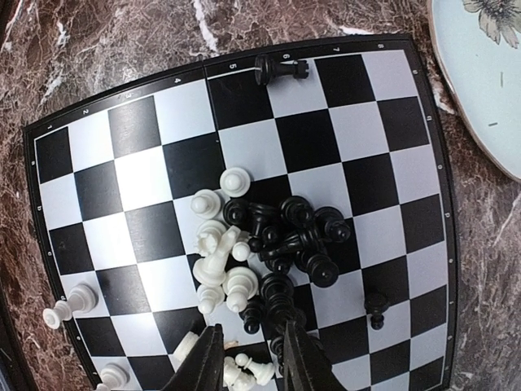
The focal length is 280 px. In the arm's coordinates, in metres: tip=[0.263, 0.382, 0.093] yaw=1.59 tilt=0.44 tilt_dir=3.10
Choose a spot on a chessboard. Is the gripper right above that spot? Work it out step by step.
Chessboard: pixel (346, 138)
Spot straight below the gripper: (251, 295)
Error right in the image ≈ 0.055 m
Error up in the image ≈ 0.084 m
Image right, in the arm's axes = (cos(yaw), sin(yaw)) = (cos(1.59), sin(1.59)) = (-0.019, 1.000)
Image up, in the arm's axes = (-sin(yaw), cos(yaw)) = (-1.000, -0.019)
Move = error right * image right + error up * image up = 0.055 * (-0.019, 1.000) + 0.084 * (-1.000, -0.019) = (-0.085, 0.053) m
New position = tip + move = (0.263, 0.382) + (-0.085, 0.053) = (0.178, 0.435) m
Distance to move = sqrt((-0.085)^2 + 0.053^2) = 0.100 m
Lined up (within 0.02 m)? 0.100 >= 0.02, so no
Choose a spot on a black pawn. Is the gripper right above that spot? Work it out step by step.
Black pawn: pixel (377, 301)
Spot straight below the gripper: (251, 295)
Error right in the image ≈ 0.072 m
Error up in the image ≈ -0.009 m
Image right, in the arm's axes = (cos(yaw), sin(yaw)) = (cos(1.59), sin(1.59)) = (-0.019, 1.000)
Image up, in the arm's axes = (-sin(yaw), cos(yaw)) = (-1.000, -0.019)
Move = error right * image right + error up * image up = 0.072 * (-0.019, 1.000) + (-0.009) * (-1.000, -0.019) = (0.008, 0.072) m
New position = tip + move = (0.263, 0.382) + (0.008, 0.072) = (0.271, 0.454) m
Distance to move = sqrt(0.008^2 + 0.072^2) = 0.072 m
Lined up (within 0.02 m)? 0.072 >= 0.02, so no
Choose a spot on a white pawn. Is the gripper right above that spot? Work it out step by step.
White pawn: pixel (82, 300)
Spot straight below the gripper: (251, 295)
Error right in the image ≈ -0.104 m
Error up in the image ≈ -0.012 m
Image right, in the arm's axes = (cos(yaw), sin(yaw)) = (cos(1.59), sin(1.59)) = (-0.019, 1.000)
Image up, in the arm's axes = (-sin(yaw), cos(yaw)) = (-1.000, -0.019)
Move = error right * image right + error up * image up = -0.104 * (-0.019, 1.000) + (-0.012) * (-1.000, -0.019) = (0.014, -0.104) m
New position = tip + move = (0.263, 0.382) + (0.014, -0.104) = (0.277, 0.278) m
Distance to move = sqrt(0.014^2 + (-0.104)^2) = 0.105 m
Lined up (within 0.02 m)? 0.105 >= 0.02, so no
